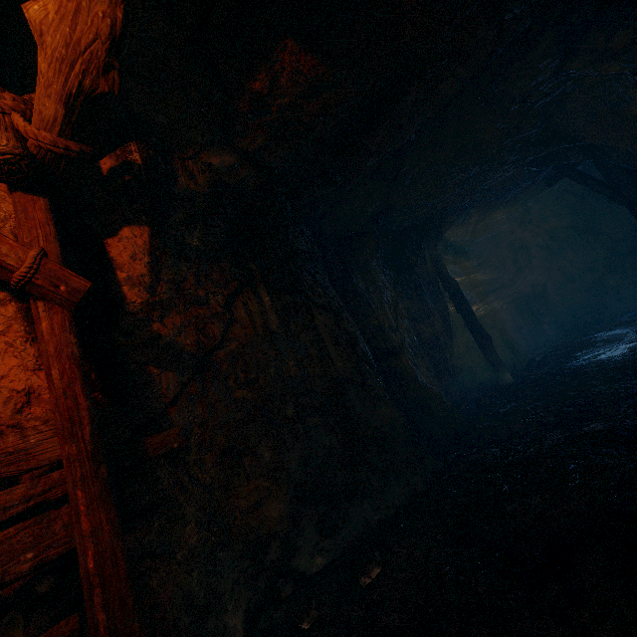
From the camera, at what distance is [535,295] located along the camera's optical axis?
12008 mm

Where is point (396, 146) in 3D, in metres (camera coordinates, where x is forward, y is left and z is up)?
(4.86, -1.19, 2.62)

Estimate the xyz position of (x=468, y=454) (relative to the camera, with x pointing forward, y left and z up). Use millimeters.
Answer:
(4273, -2010, -1823)

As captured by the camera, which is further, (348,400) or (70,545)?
(348,400)

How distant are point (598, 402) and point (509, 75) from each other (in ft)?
15.3

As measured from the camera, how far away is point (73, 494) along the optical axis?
5.68ft

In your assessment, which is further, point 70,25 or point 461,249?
point 461,249

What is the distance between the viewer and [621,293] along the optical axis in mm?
10578

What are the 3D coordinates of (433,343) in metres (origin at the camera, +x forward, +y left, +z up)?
(8.13, -2.94, -0.65)

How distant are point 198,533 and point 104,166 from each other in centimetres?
342

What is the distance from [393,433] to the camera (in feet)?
14.0

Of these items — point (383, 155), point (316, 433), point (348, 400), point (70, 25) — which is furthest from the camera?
point (383, 155)

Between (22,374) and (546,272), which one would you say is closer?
(22,374)

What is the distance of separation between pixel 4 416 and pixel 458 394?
840 centimetres

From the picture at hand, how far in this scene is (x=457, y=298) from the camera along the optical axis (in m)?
8.88

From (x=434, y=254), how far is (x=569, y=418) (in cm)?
582

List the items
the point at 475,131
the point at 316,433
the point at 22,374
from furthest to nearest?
the point at 475,131 → the point at 316,433 → the point at 22,374

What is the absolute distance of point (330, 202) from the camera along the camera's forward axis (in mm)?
5590

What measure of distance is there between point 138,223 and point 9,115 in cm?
105

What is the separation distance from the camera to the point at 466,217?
9.30 m

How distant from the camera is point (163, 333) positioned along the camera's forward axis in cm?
295

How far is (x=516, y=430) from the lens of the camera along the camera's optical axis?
459 cm

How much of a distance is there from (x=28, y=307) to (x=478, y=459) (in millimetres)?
4790
